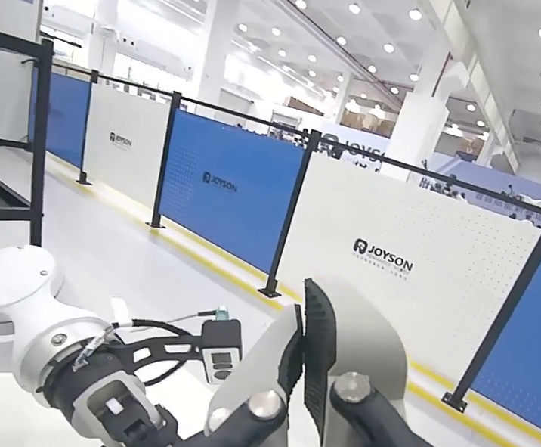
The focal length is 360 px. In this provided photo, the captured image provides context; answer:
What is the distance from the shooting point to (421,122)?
3.370m

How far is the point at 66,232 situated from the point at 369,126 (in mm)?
3816

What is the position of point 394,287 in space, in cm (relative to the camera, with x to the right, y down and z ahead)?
(49.1, 24.2, 140.5)

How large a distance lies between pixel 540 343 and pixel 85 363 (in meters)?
1.489

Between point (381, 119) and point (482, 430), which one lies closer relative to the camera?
point (482, 430)

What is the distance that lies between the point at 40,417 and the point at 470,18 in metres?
4.041

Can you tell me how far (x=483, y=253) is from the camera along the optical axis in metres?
1.243

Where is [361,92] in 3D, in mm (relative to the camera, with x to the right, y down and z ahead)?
(1151, -1688, 4736)

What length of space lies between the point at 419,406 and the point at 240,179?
1.298 m

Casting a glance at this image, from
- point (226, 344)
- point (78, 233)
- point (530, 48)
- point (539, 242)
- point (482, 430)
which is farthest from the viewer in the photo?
point (530, 48)

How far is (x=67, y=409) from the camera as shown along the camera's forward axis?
26.8cm

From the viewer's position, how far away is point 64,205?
214.8 cm

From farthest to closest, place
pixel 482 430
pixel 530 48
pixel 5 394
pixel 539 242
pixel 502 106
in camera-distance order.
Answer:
1. pixel 502 106
2. pixel 530 48
3. pixel 482 430
4. pixel 539 242
5. pixel 5 394

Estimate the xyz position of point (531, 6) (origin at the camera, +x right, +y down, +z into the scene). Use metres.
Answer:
(2.139, -1.819, 2.866)

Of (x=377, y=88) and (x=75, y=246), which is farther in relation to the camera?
(x=377, y=88)

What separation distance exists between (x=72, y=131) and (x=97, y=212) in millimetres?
605

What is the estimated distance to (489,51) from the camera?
3.642m

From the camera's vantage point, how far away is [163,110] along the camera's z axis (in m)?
1.934

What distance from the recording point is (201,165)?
1.773 meters

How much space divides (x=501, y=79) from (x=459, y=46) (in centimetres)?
114.4

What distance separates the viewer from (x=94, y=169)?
2.287m

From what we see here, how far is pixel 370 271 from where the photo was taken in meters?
1.445

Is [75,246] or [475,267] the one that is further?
[75,246]
